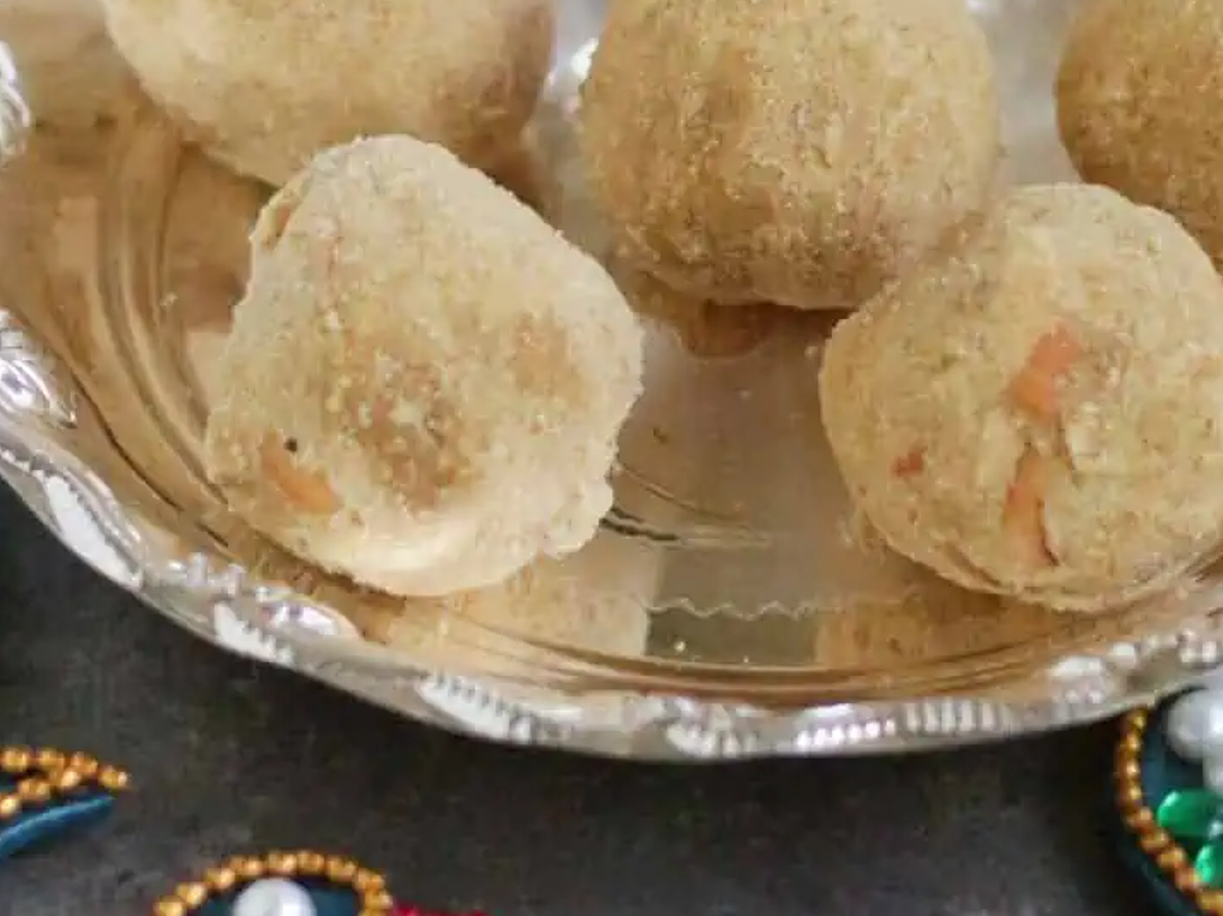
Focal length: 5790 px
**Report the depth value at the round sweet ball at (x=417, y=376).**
Its depth is about 19.6 inches.

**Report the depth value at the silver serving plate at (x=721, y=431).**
Its depth is about 21.1 inches.

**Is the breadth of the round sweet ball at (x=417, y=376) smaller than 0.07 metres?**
yep

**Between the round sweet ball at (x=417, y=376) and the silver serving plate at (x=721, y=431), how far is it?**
Looks like 1.8 inches.

